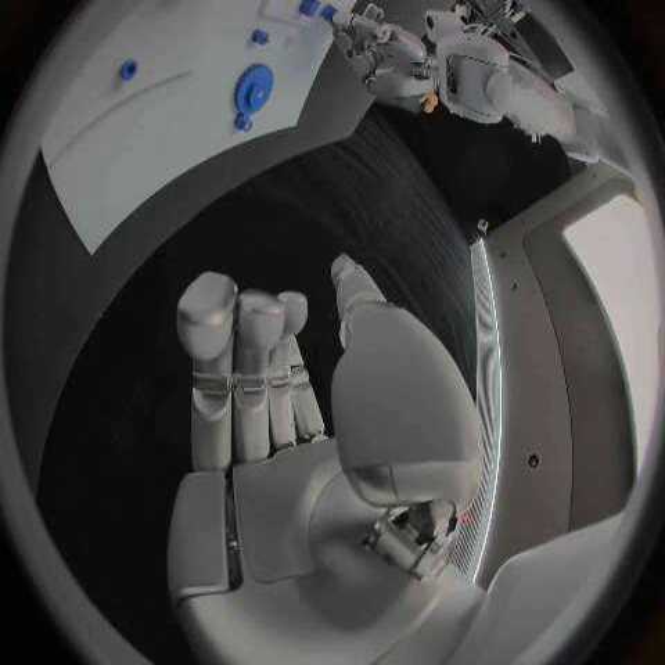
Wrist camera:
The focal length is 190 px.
- Please determine whether the surface at [349, 175] is closer to the camera than the surface at [457, 250].
- Yes.
- How far is the surface at [187, 189] from me, looking through this camera? Measure in mm. Reply in plain English.
- It's roughly 192 millimeters from the lens.
- Are the camera and the surface at [477, 245] less than 1000 millimeters apart?
- No.
- Is the surface at [295, 268] farther from the camera than the surface at [391, 262]?
- No.
- Could you estimate how far the surface at [482, 330] is from the camera? Measure in mm. Reply in plain English.
- The camera is 1351 millimeters from the surface at [482, 330].
